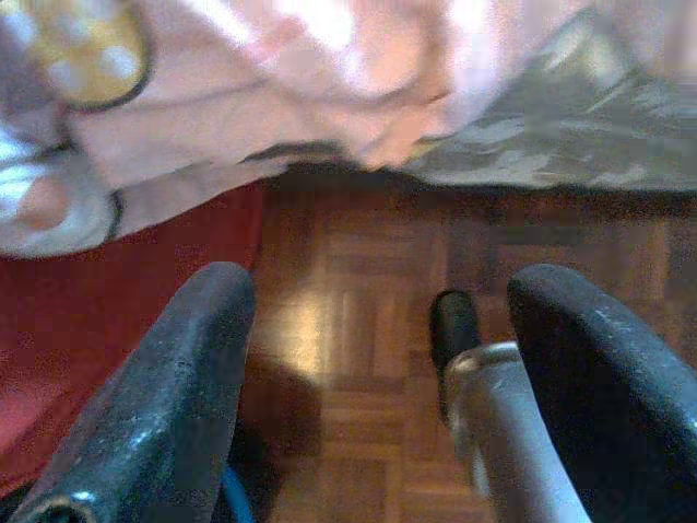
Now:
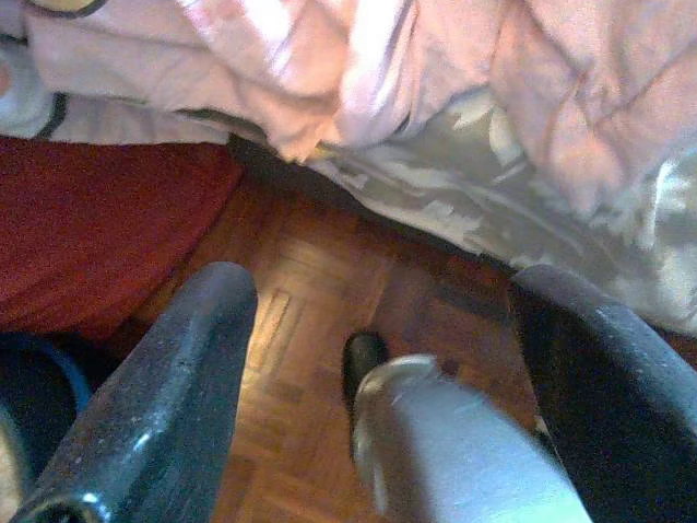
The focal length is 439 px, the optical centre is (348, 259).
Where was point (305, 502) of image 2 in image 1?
[443, 479]
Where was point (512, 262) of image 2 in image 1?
[591, 184]
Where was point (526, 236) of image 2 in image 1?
[610, 153]
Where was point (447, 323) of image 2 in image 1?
[518, 264]
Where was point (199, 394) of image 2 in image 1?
on the gripper
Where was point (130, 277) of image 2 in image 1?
hidden
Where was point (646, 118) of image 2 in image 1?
out of view
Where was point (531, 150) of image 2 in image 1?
[647, 63]
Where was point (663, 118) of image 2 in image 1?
out of view
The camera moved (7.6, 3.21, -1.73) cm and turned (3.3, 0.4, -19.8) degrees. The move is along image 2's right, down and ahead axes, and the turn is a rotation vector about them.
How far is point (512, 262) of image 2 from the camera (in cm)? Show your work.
Match in image 1: (591, 184)
Lens distortion: small
Without the rotation = (591, 184) rotated by (-3.3, -0.4, 19.8) degrees = (593, 295)
Parallax in x = 593 - 512 = 81 px
Pixels from centre = 593 - 348 = 245 px
Depth = (focal length * move right - pixels from centre * move ahead) / parallax = (439 * 7.6 - 245 * (-1.73)) / 81 = (3336.4 - (-423.85)) / 81 = 3760.25 / 81 = 46.4 cm
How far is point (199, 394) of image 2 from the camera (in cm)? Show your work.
Match in image 1: it moves with the camera, so can't triangulate
Depth by eye ~ 6.4 cm
